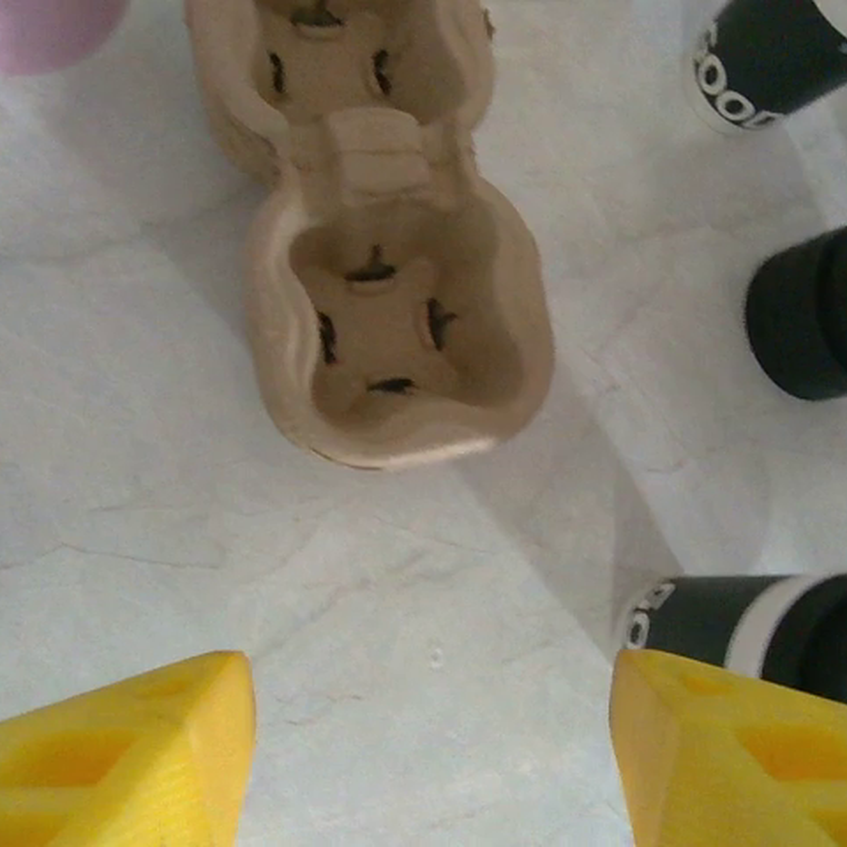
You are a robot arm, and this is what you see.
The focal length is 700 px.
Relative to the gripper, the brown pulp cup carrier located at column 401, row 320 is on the left.
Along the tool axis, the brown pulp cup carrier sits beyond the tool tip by 20.8 cm.
